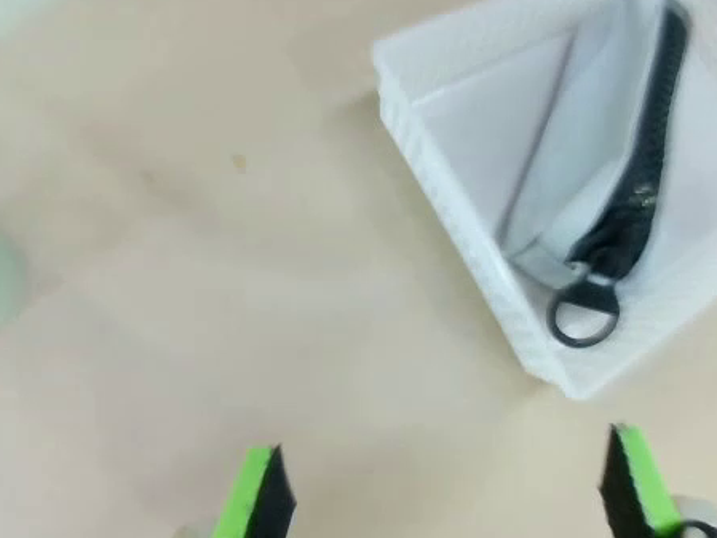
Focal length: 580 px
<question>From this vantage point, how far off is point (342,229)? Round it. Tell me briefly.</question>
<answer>Seen from the camera, point (342,229) lies at a depth of 36 centimeters.</answer>
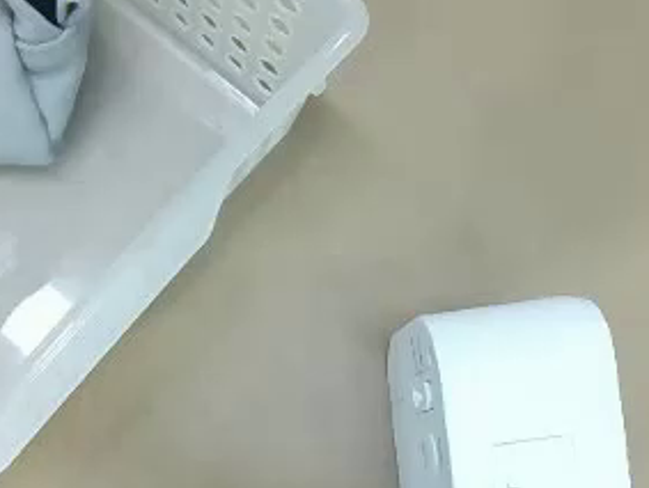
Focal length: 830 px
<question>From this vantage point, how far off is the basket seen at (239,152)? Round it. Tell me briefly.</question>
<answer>Seen from the camera, the basket seen at (239,152) lies at a depth of 20 centimeters.</answer>
